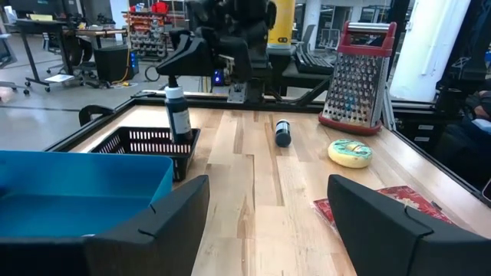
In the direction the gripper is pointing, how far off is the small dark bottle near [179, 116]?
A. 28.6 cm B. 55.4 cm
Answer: A
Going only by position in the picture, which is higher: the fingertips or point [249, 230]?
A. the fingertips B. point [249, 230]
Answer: A
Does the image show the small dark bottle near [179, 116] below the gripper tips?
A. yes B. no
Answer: B
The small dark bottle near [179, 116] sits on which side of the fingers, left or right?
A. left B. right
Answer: A
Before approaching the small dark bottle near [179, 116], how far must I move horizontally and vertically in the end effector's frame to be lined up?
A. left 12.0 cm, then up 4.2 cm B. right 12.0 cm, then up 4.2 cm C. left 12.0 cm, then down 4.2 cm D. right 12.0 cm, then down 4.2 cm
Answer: C
